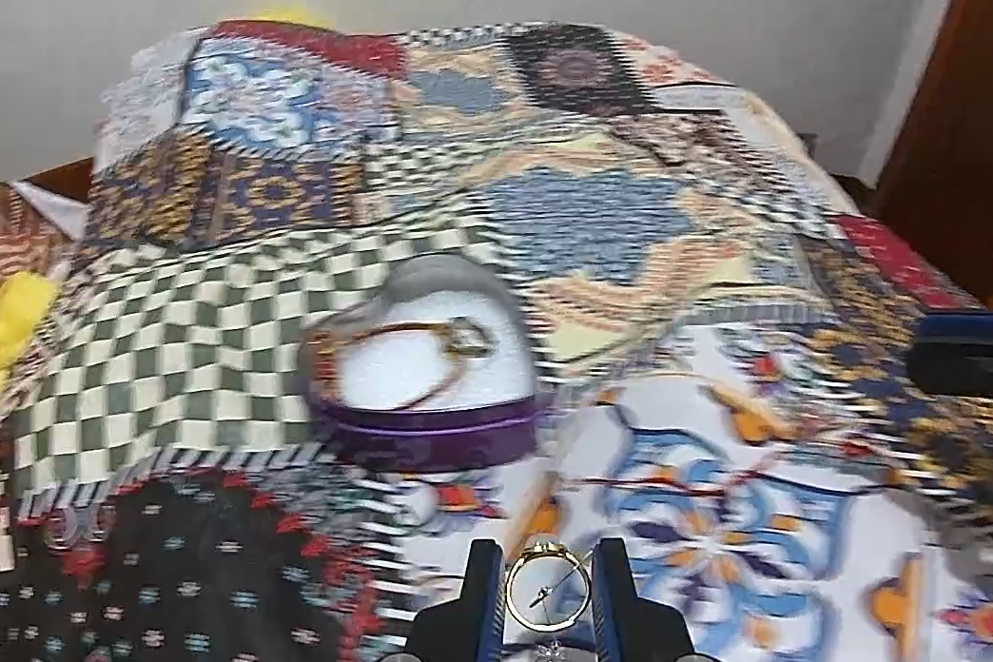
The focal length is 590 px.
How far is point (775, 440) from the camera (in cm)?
20.6
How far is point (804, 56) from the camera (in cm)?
150.7
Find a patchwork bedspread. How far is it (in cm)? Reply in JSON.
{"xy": [156, 538], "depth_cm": 17.9}
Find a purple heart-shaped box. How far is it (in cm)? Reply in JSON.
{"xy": [441, 439], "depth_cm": 21.2}
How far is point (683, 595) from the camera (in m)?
0.158
